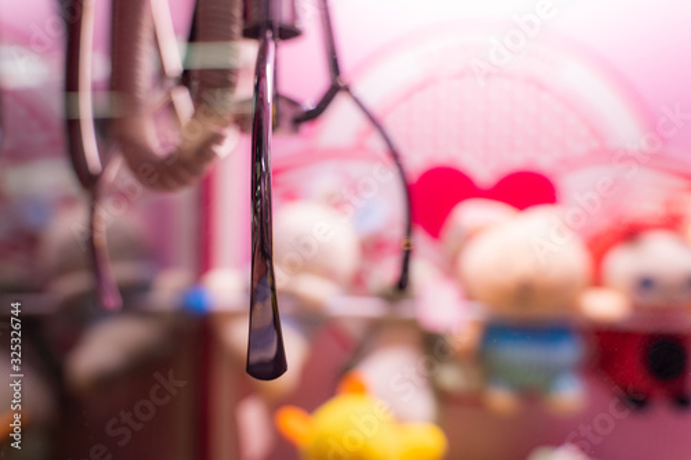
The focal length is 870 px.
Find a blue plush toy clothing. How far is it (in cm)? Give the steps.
Location: (532, 357)
Opposite edges: (480, 351), (579, 362)
Span in pixels = sqrt((579 - 480)**2 + (362 - 351)**2) = 100 px
Physical span ~ 11.4 cm
Depth = focal length * physical span / span in pixels = 870 * 11.4 / 100 = 99.2 cm
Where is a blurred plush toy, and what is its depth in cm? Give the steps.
Location: (523, 299)
Opposite edges: (500, 205), (553, 409)
Span in pixels = sqrt((553 - 500)**2 + (409 - 205)**2) = 211 px
Physical span ~ 24.1 cm
Depth = focal length * physical span / span in pixels = 870 * 24.1 / 211 = 99.4 cm
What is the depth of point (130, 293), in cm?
108.7
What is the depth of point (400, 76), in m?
1.143
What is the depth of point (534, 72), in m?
1.102
